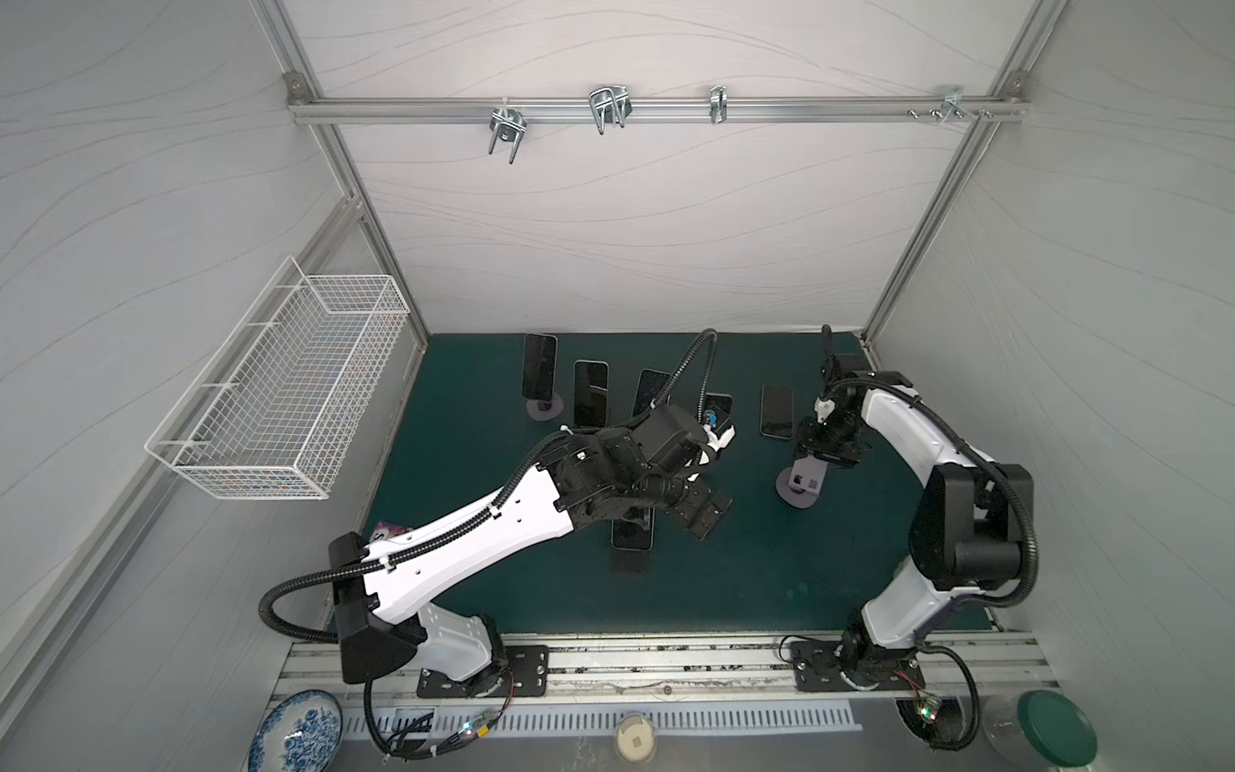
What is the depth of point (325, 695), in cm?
68.5
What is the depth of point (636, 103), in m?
0.796
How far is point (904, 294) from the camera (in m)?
1.143
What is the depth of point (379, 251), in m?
1.032
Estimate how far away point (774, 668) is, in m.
0.770
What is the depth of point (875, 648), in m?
0.645
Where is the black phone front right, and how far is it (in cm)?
(777, 402), 110.3 cm
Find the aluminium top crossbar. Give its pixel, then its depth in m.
(308, 107), 0.779 m
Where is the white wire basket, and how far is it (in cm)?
(273, 419), 68.7 cm
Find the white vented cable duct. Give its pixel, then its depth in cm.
(442, 722), 71.1 cm
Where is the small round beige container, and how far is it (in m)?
(635, 735), 0.611 m
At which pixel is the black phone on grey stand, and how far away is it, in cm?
(655, 382), 97.4 cm
